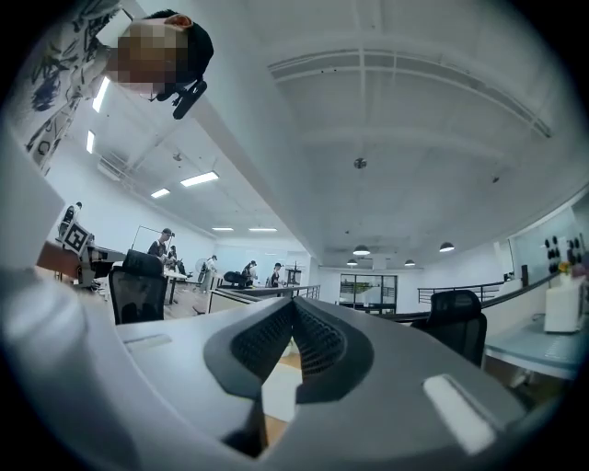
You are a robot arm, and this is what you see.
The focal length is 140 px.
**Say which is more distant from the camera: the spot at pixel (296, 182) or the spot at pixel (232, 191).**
Out of the spot at pixel (296, 182) and the spot at pixel (232, 191), the one further from the camera is the spot at pixel (232, 191).

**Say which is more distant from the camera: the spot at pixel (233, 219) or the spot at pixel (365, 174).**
Out of the spot at pixel (233, 219) and the spot at pixel (365, 174), the one further from the camera is the spot at pixel (233, 219).

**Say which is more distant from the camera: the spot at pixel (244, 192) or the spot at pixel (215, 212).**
Out of the spot at pixel (244, 192) and the spot at pixel (215, 212), the one further from the camera is the spot at pixel (215, 212).

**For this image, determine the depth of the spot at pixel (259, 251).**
The spot at pixel (259, 251) has a depth from the camera of 5.76 m.

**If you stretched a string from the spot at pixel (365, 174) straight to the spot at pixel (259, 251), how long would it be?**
Measured point to point, the spot at pixel (365, 174) and the spot at pixel (259, 251) are 4.77 m apart.

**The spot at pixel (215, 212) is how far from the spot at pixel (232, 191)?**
A straight line from the spot at pixel (232, 191) to the spot at pixel (215, 212) would be 2.17 m long.

